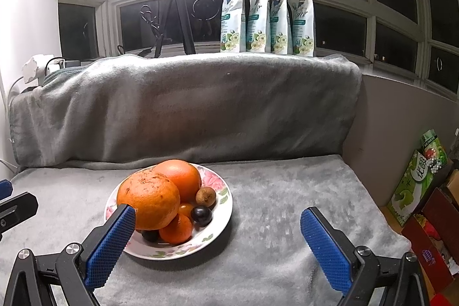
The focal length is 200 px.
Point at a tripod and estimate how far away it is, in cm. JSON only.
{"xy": [182, 16], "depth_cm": 33.8}
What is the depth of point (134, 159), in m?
0.38
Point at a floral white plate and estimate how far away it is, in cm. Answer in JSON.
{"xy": [223, 205], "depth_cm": 25.9}
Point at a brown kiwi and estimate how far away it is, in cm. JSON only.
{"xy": [206, 196], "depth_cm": 25.9}
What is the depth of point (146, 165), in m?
0.38
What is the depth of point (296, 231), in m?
0.24
